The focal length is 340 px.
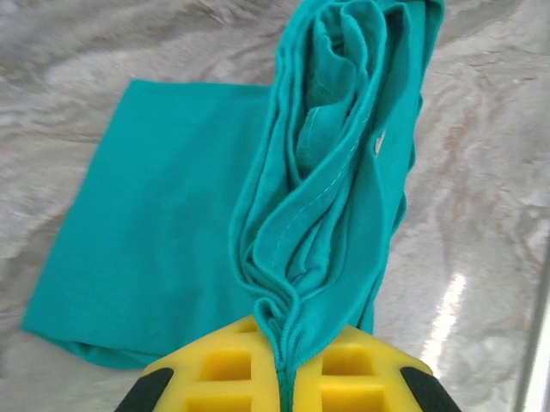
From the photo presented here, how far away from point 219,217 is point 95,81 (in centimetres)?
17.7

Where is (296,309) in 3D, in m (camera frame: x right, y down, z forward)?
(0.004, 0.023, 0.074)

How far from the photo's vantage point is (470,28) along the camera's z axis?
0.338 meters

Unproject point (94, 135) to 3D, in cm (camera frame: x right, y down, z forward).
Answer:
(-14.2, -5.5, 25.8)

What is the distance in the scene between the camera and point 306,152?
0.105 metres

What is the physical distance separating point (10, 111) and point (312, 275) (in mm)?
303

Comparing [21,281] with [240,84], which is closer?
[21,281]

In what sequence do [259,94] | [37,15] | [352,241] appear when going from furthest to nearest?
[37,15], [259,94], [352,241]

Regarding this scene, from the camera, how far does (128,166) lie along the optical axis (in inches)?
9.37

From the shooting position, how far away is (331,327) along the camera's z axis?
0.072 meters

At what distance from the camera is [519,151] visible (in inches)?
10.57

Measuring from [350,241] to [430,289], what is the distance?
0.506 feet

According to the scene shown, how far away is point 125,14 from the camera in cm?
32.7

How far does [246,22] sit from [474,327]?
0.320 m

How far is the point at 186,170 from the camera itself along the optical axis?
23.6 centimetres

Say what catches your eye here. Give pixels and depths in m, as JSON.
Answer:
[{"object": "t-shirt", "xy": [154, 232], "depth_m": 0.213}]

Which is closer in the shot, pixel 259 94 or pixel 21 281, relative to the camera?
pixel 21 281

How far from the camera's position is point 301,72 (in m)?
0.115
